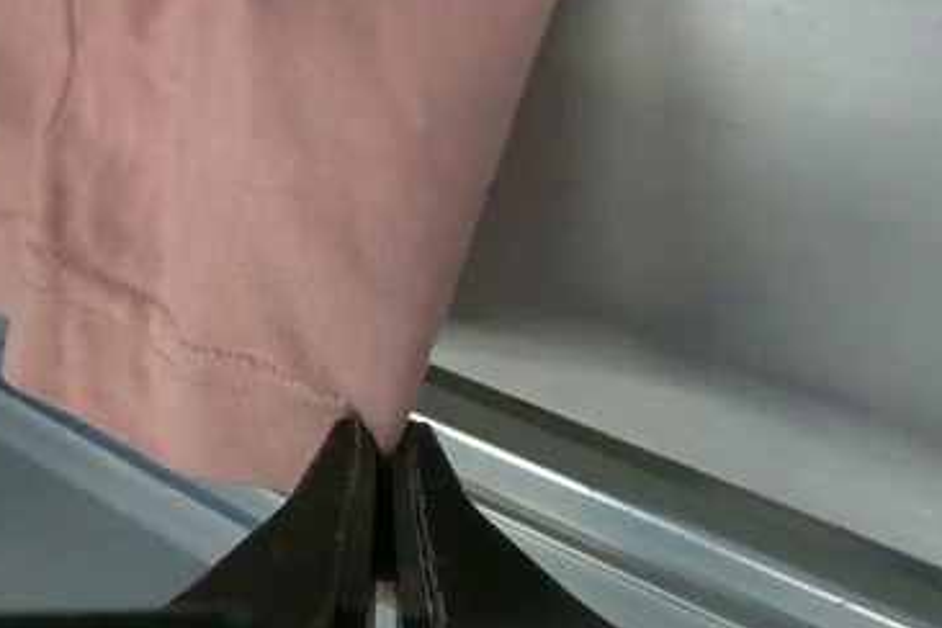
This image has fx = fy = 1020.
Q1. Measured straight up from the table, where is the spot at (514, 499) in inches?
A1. 0.0

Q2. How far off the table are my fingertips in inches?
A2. 1.7

